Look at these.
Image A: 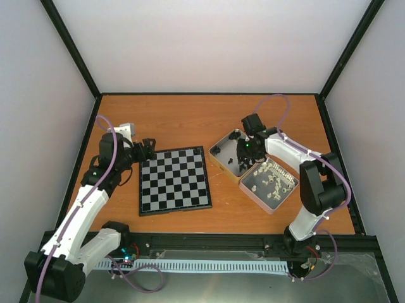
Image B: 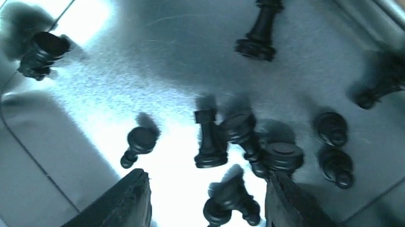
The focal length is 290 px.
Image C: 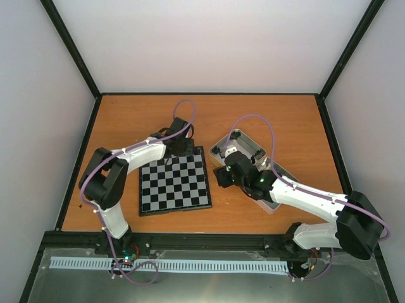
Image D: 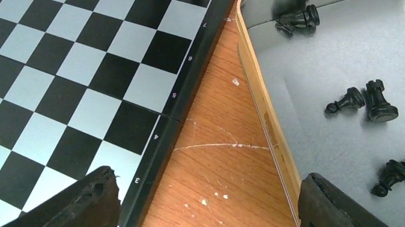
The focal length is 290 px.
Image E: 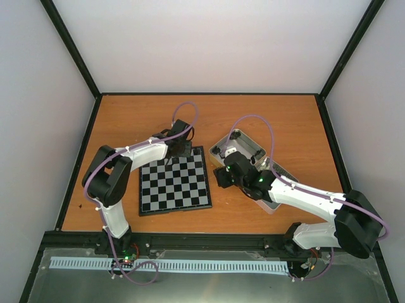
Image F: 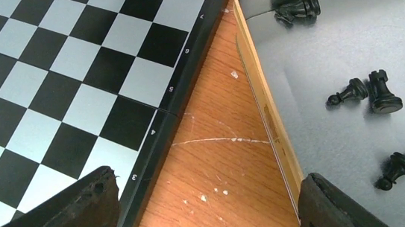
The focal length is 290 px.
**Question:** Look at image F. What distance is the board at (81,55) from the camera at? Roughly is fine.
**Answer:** 23 centimetres

